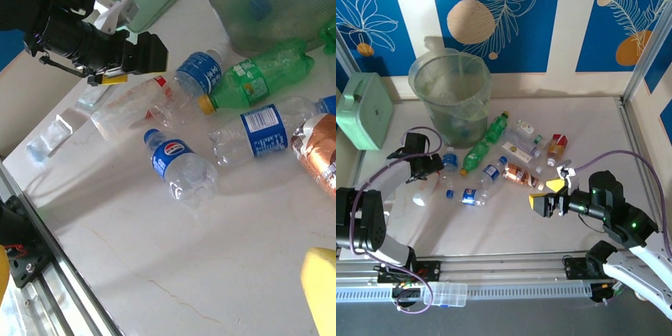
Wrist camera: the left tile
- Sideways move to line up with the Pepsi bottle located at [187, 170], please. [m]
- right 0.040 m
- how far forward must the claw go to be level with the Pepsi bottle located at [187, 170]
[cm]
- about 24.6 cm
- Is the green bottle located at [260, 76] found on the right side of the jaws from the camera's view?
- yes
